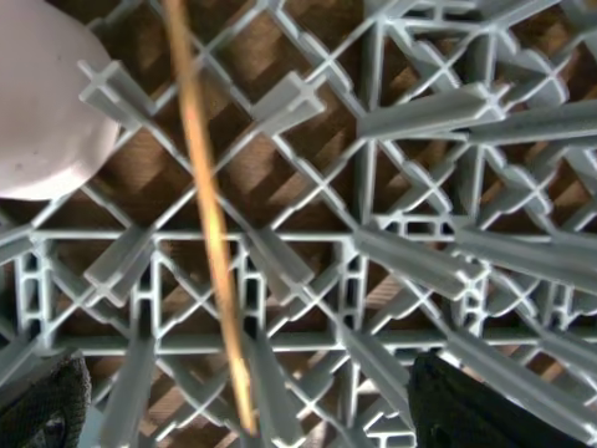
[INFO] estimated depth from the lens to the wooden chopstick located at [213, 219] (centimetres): 18
